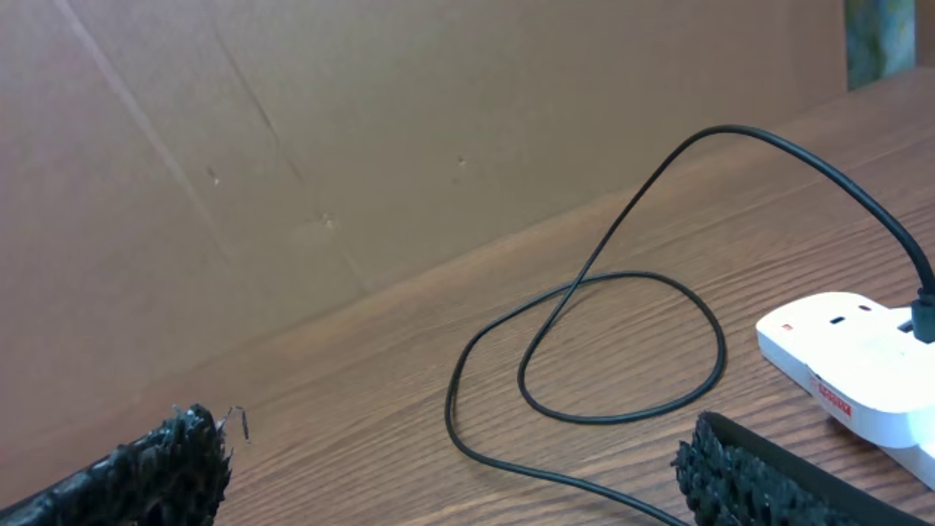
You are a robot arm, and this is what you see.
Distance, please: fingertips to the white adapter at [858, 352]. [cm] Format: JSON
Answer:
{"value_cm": 22.9}
